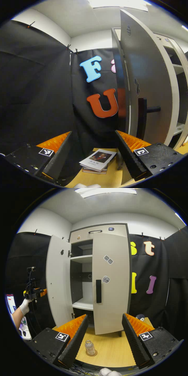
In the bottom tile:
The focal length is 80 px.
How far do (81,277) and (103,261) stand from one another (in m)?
0.452

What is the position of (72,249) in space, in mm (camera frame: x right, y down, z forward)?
(-207, -345, 661)

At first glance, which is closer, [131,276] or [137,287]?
[131,276]

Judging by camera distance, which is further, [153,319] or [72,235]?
[153,319]

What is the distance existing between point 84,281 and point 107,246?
531mm

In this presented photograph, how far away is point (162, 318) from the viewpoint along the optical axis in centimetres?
81.6

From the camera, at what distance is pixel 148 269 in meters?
0.876

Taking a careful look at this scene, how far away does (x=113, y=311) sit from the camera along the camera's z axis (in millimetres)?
507

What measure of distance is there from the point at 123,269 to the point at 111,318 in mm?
401

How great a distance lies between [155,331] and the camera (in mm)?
52

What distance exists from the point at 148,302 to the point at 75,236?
1359 millimetres

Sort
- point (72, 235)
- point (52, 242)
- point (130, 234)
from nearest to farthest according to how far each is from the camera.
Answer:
1. point (52, 242)
2. point (72, 235)
3. point (130, 234)

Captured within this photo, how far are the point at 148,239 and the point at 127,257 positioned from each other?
0.875 metres

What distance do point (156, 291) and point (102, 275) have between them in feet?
3.154

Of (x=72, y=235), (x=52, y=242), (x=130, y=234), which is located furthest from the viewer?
(x=130, y=234)

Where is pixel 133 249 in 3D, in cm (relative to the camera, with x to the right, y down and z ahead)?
(51.2, -52.1, 87.7)

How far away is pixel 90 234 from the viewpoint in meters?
0.550

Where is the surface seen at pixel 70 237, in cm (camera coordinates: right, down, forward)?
(-24.7, -49.3, 62.1)

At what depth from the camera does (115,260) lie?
0.477 meters

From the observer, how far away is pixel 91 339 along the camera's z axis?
53.8cm

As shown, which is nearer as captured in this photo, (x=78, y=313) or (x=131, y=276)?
(x=131, y=276)

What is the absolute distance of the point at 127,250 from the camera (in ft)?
1.499

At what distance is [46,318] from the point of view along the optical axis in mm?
737
